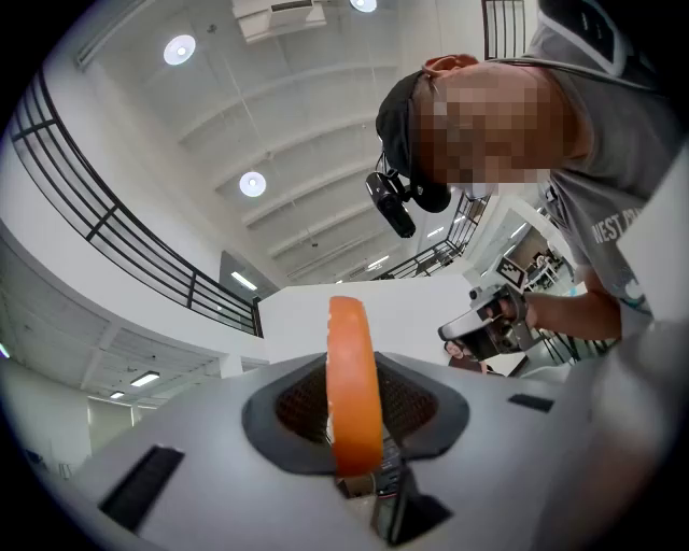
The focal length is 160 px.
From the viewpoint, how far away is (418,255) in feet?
16.904

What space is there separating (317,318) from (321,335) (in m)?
0.343

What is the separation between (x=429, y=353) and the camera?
7.490 feet

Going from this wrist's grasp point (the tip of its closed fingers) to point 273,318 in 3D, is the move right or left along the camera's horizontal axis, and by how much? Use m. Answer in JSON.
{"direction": "left", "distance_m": 1.522}

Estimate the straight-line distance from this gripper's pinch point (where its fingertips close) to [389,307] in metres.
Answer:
2.862

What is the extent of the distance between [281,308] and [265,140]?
162.96 inches

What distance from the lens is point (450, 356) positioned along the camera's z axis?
7.101ft

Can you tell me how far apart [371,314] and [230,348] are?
2318mm

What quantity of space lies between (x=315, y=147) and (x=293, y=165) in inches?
32.12

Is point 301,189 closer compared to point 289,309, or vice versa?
point 289,309

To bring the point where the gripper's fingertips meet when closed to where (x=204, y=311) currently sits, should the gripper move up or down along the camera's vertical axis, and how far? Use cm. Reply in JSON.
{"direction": "down", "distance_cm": 53.1}

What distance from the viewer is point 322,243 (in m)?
6.446

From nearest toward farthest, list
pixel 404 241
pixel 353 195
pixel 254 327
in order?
pixel 254 327 → pixel 353 195 → pixel 404 241

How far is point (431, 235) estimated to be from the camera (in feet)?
26.483

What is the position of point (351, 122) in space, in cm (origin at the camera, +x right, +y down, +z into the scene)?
(11.3, -429.4, 360.5)

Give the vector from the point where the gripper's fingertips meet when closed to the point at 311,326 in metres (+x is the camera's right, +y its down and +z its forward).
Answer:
(-0.670, 0.921, 2.792)

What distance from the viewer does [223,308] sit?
253.3 centimetres

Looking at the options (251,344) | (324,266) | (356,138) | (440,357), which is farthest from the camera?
(324,266)

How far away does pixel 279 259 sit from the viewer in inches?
238.62

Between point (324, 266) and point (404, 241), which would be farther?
point (404, 241)

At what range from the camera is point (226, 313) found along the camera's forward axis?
267.0 cm

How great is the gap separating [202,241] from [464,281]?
17.482ft

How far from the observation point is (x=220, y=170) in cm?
315.1

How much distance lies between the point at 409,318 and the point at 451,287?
1023 millimetres

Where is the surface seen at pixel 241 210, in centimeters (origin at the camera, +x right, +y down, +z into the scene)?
(-322.2, -194.9, 428.2)

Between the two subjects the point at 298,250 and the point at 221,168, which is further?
the point at 298,250

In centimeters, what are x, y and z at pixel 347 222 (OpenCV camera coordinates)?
(-1.0, -202.0, 615.4)
